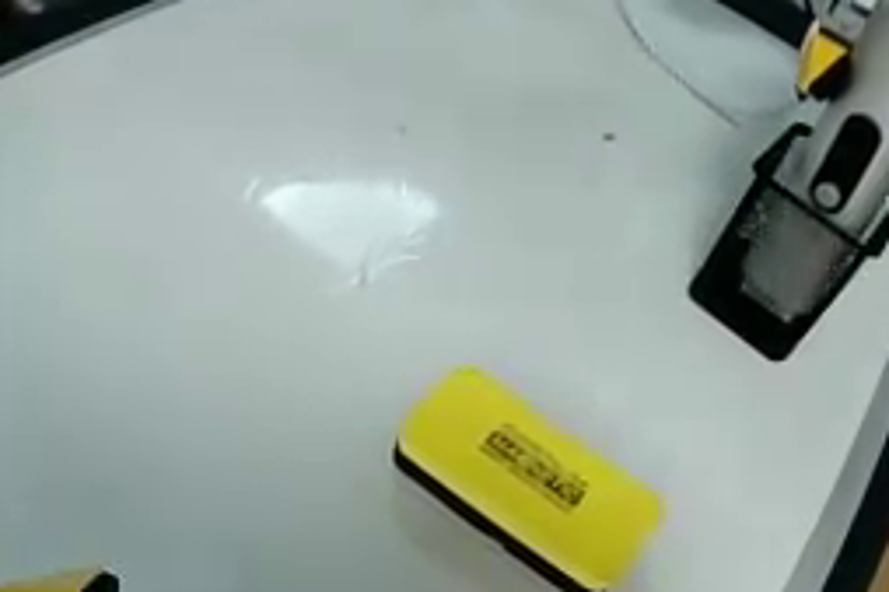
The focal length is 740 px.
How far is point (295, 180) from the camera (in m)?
0.406
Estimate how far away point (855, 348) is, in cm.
43.2
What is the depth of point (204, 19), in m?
0.493
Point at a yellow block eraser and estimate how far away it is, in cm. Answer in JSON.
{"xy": [568, 513], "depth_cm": 28.3}
